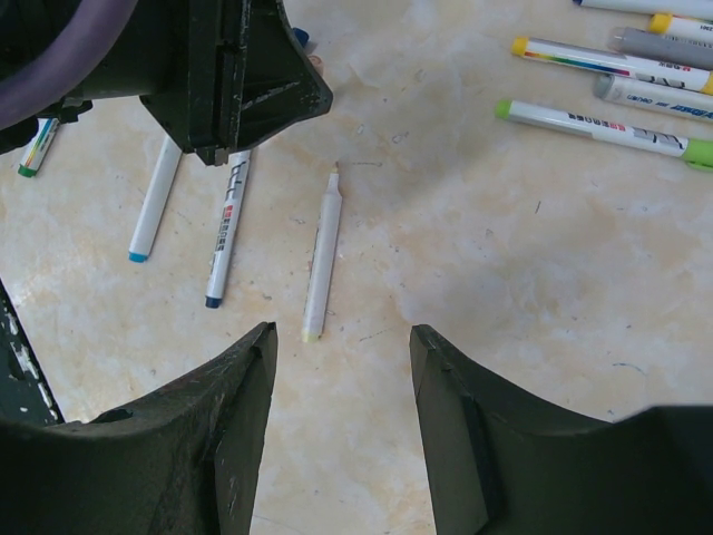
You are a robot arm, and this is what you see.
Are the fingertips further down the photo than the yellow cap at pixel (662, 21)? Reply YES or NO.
YES.
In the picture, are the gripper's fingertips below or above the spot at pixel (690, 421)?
Above.
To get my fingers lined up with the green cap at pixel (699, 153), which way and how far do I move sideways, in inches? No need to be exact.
7 in right.
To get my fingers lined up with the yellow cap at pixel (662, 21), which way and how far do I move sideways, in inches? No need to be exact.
7 in right.
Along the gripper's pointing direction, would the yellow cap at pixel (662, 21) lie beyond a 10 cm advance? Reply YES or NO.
YES.
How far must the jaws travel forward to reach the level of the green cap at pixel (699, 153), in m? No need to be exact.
0.11 m.
